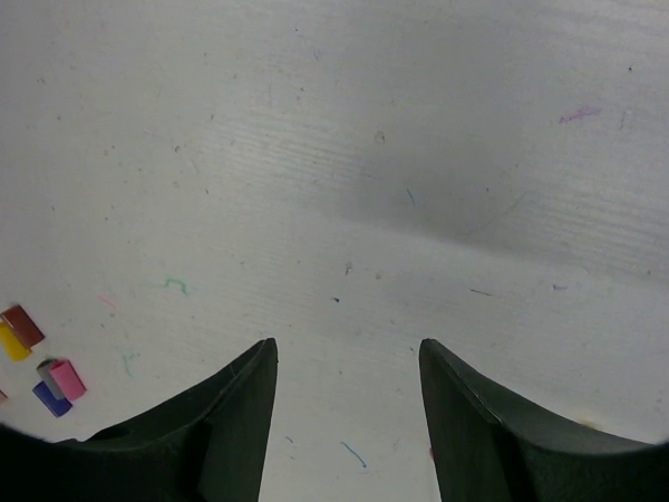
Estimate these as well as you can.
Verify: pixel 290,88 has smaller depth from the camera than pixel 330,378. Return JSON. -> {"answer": true}
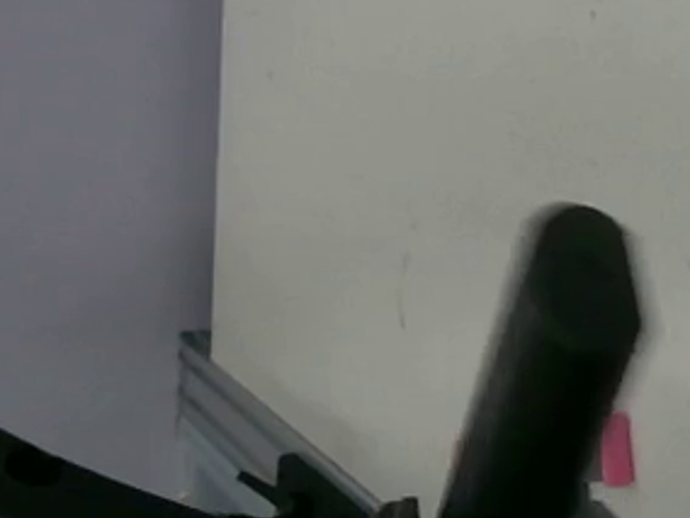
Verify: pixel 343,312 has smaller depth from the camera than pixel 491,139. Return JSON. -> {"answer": false}
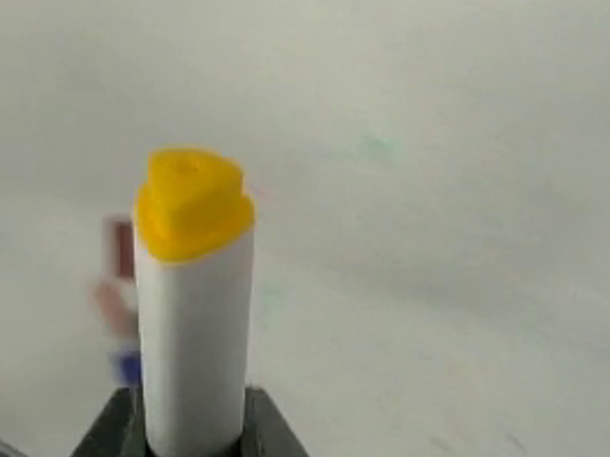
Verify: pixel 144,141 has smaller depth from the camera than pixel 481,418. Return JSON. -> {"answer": false}
